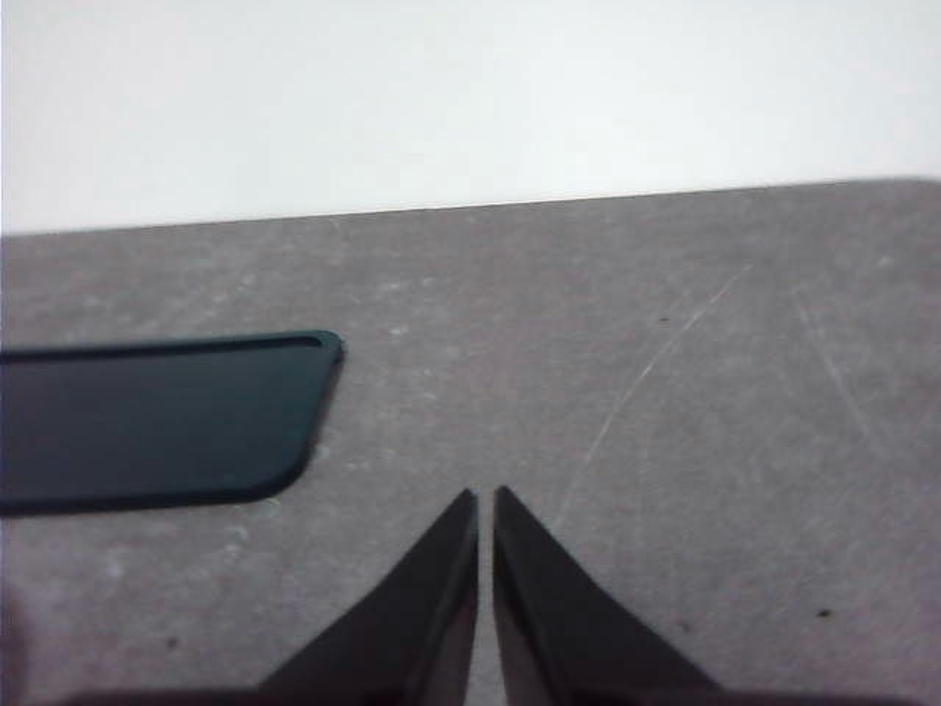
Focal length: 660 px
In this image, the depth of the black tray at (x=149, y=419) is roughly 389 mm.
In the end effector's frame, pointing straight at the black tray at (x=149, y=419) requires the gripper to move down.
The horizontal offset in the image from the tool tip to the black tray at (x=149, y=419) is 195 mm left.
